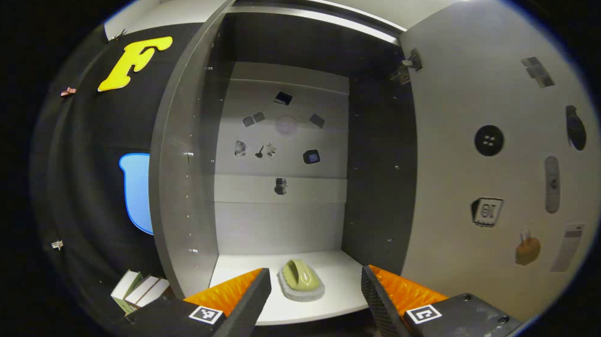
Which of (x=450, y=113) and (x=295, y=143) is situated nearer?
(x=450, y=113)

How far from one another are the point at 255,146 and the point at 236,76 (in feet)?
0.806

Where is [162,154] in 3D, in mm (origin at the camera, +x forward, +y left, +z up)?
(165, 144, 19)

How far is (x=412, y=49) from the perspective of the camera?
26.8cm

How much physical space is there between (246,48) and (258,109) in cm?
19.8

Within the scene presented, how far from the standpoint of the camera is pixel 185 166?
0.794 feet

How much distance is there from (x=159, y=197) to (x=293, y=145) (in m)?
0.394

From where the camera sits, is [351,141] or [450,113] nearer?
[450,113]

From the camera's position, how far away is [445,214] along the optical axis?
0.722 feet

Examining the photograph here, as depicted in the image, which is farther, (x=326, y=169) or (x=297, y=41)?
(x=326, y=169)

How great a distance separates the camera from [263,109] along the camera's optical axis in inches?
19.63

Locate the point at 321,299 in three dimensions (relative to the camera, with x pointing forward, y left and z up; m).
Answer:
(0.295, -0.036, -0.292)

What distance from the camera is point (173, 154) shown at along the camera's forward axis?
0.642ft

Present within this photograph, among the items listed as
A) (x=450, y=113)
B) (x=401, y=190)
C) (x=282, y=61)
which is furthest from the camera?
(x=282, y=61)

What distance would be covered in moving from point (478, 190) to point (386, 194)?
214 millimetres

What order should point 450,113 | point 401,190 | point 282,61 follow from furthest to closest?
point 282,61
point 401,190
point 450,113

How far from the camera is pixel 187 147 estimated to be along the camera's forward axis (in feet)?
0.804

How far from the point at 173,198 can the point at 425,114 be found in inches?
15.63

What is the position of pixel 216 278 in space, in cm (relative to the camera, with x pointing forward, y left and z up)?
(32.7, 18.9, -26.6)

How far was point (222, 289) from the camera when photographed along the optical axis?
0.096 metres

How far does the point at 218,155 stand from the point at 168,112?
1.022 feet

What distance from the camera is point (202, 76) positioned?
24.1 centimetres

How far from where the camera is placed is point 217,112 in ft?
1.384
